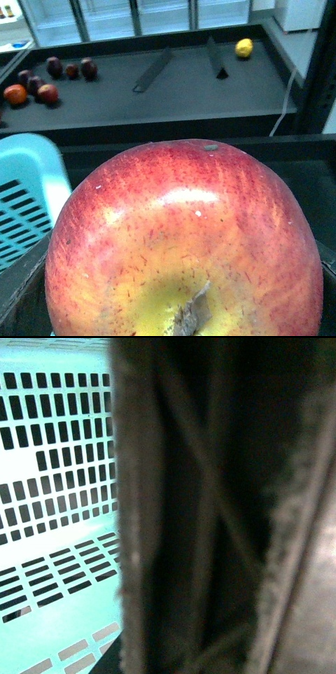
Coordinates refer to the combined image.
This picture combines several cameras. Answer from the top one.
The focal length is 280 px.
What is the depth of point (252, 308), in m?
0.06
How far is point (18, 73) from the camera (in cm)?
129.8
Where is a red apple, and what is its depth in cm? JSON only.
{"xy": [185, 245], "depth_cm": 5.5}
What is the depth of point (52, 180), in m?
0.20
